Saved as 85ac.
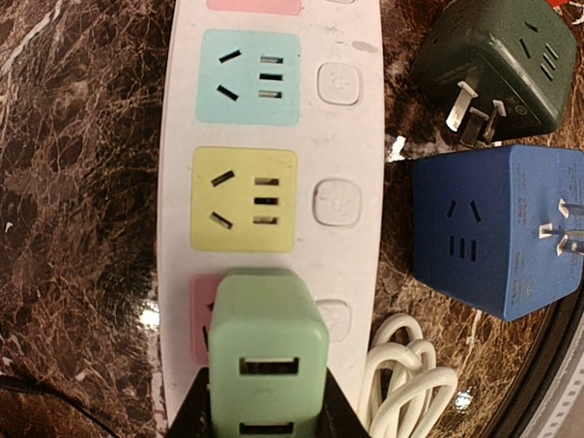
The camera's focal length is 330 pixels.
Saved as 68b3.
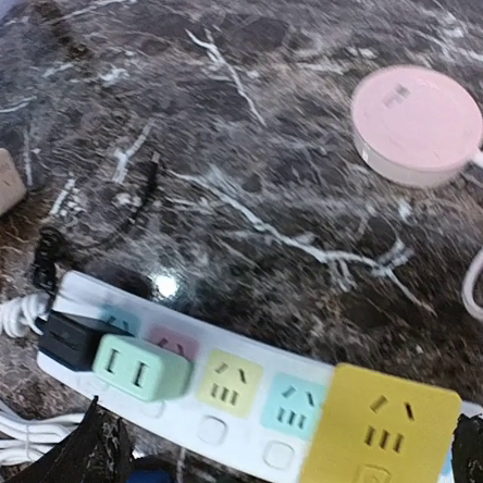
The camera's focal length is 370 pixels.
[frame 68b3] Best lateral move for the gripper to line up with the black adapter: left.
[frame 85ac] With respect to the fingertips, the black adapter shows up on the right side of the frame.
